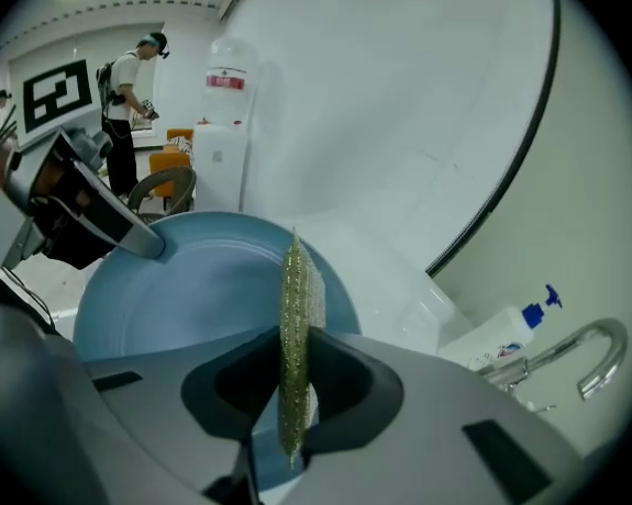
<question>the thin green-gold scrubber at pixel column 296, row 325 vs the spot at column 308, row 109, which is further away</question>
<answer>the spot at column 308, row 109</answer>
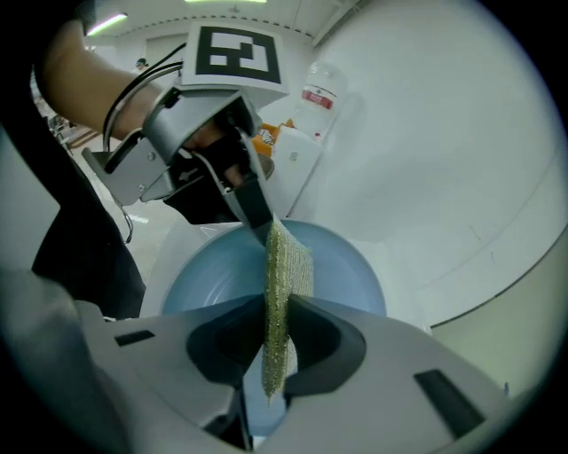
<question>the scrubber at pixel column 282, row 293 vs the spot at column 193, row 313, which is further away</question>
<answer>the scrubber at pixel column 282, row 293</answer>
